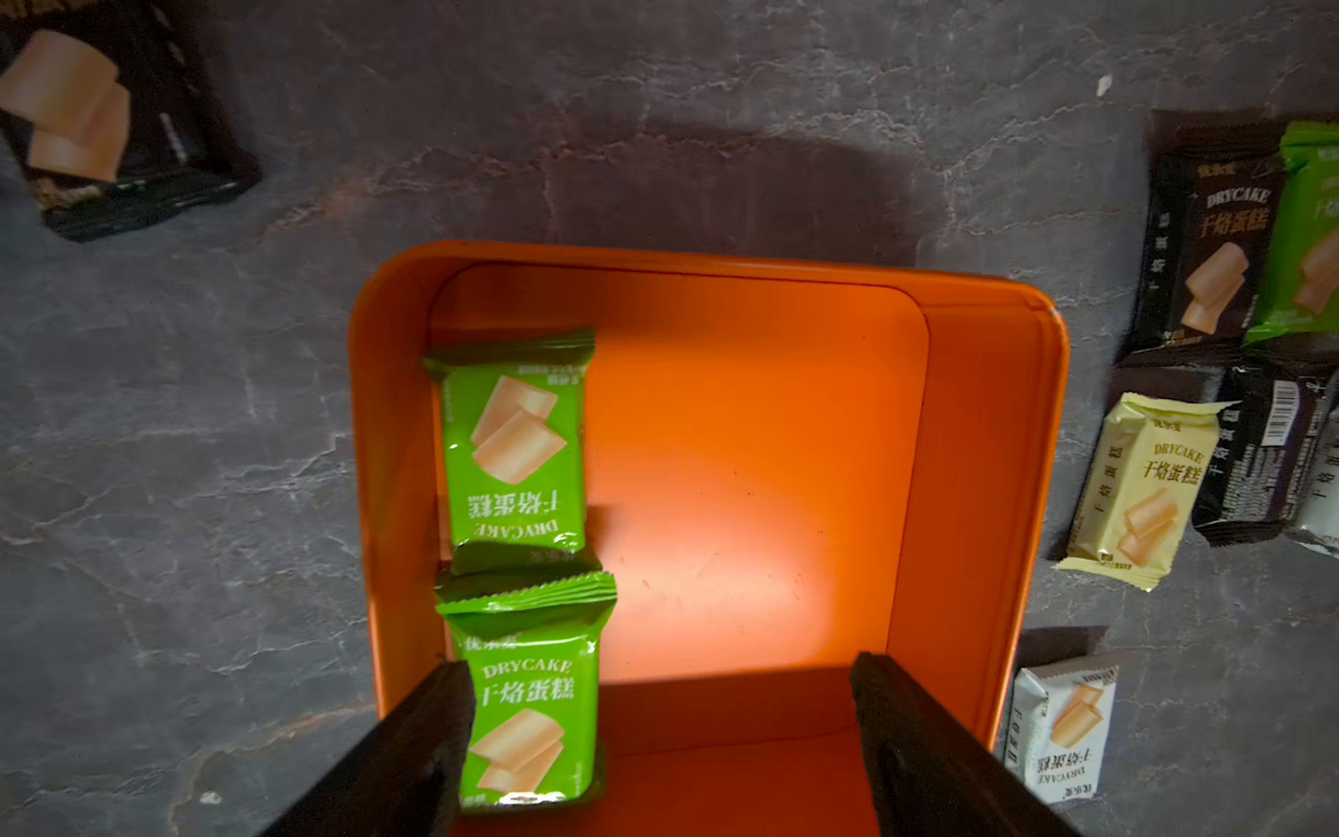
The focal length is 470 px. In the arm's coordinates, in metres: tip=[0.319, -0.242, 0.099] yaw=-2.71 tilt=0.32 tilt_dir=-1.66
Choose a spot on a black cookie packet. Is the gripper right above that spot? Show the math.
Black cookie packet: at (114, 129)
Going straight down, the gripper lands at: (628, 514)
Offset right in the picture ≈ -0.133 m
Offset up in the picture ≈ 0.115 m
Picture right, in the arm's axes = (cos(yaw), sin(yaw)) = (cos(-2.71), sin(-2.71)) = (-0.908, -0.418)
Picture up, in the arm's axes = (-sin(yaw), cos(yaw)) = (0.418, -0.908)
Move = offset right × picture right + offset up × picture up = -0.133 × (-0.908, -0.418) + 0.115 × (0.418, -0.908) = (0.169, -0.049) m
New position = tip + move = (0.319, -0.242) + (0.169, -0.049) = (0.488, -0.291) m
Distance to move = √(0.169² + (-0.049)²) = 0.176 m
Lined up (within 0.02 m)? 0.176 ≥ 0.02, so no
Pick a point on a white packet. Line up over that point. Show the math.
White packet: at (1067, 692)
Going straight down, the gripper lands at: (628, 514)
Offset right in the picture ≈ 0.198 m
Offset up in the picture ≈ -0.091 m
Picture right, in the arm's axes = (cos(yaw), sin(yaw)) = (cos(-2.71), sin(-2.71)) = (-0.908, -0.418)
Picture up, in the arm's axes = (-sin(yaw), cos(yaw)) = (0.418, -0.908)
Move = offset right × picture right + offset up × picture up = 0.198 × (-0.908, -0.418) + (-0.091) × (0.418, -0.908) = (-0.218, 0.000) m
New position = tip + move = (0.319, -0.242) + (-0.218, 0.000) = (0.101, -0.242) m
Distance to move = √((-0.218)² + 0.000²) = 0.218 m
Already lined up (within 0.02 m)? 0.218 ≥ 0.02, so no
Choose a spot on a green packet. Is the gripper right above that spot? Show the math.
Green packet: at (513, 388)
Going straight down, the gripper lands at: (628, 514)
Offset right in the picture ≈ -0.037 m
Offset up in the picture ≈ 0.049 m
Picture right, in the arm's axes = (cos(yaw), sin(yaw)) = (cos(-2.71), sin(-2.71)) = (-0.908, -0.418)
Picture up, in the arm's axes = (-sin(yaw), cos(yaw)) = (0.418, -0.908)
Move = offset right × picture right + offset up × picture up = -0.037 × (-0.908, -0.418) + 0.049 × (0.418, -0.908) = (0.054, -0.029) m
New position = tip + move = (0.319, -0.242) + (0.054, -0.029) = (0.373, -0.271) m
Distance to move = √(0.054² + (-0.029)²) = 0.061 m
Lined up (within 0.02 m)? 0.061 ≥ 0.02, so no
